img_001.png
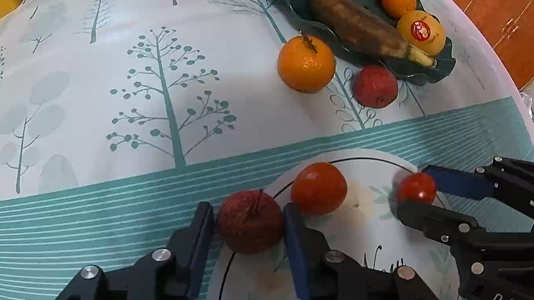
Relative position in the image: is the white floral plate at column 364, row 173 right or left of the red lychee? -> right
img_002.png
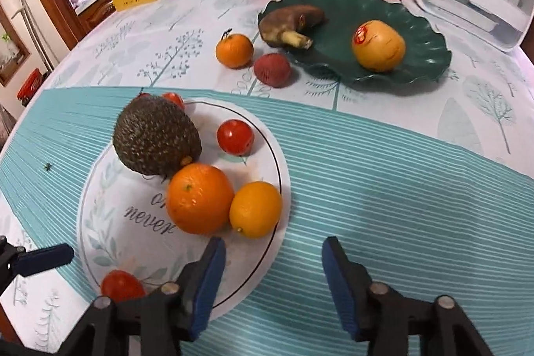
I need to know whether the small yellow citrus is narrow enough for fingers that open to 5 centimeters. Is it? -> Yes.
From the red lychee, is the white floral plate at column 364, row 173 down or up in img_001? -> up
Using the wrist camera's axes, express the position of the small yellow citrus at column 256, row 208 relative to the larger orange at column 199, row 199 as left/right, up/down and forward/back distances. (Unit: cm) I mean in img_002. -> right 3, down 1 and back 0
